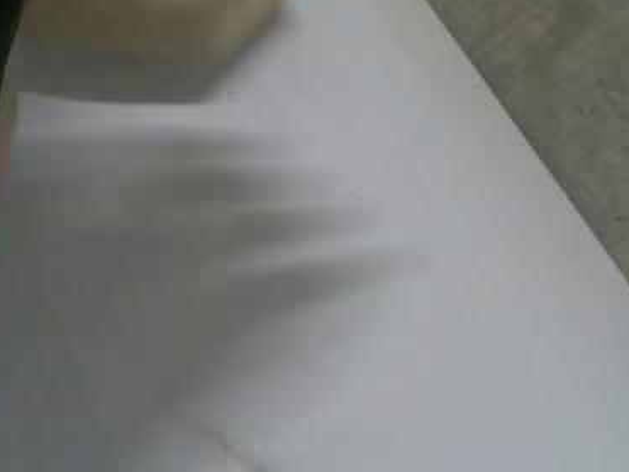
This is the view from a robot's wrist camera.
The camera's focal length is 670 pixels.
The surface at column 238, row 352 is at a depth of 22.0 cm.
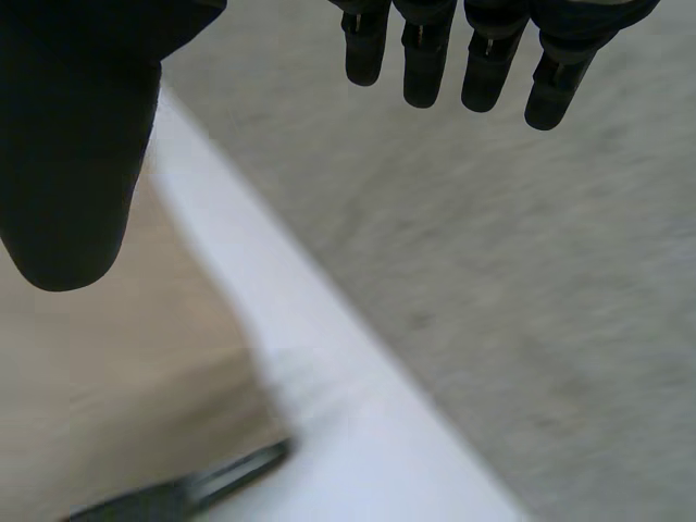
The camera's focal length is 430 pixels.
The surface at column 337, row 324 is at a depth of 58.1 cm.
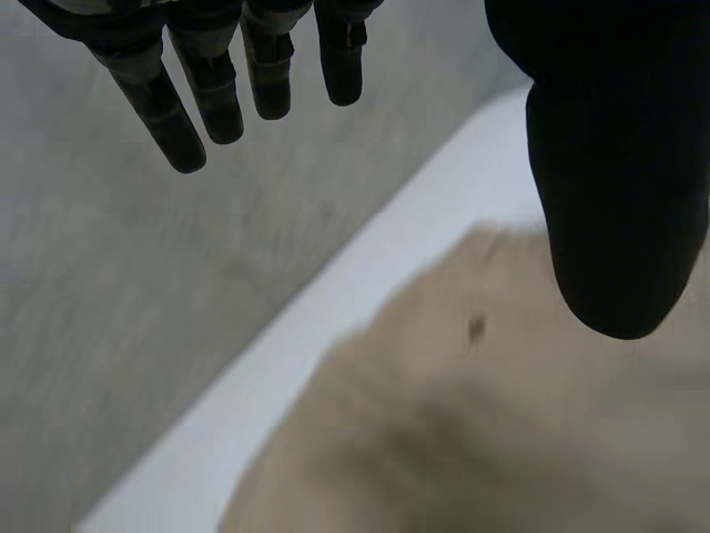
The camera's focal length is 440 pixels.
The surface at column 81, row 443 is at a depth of 56.1 cm.
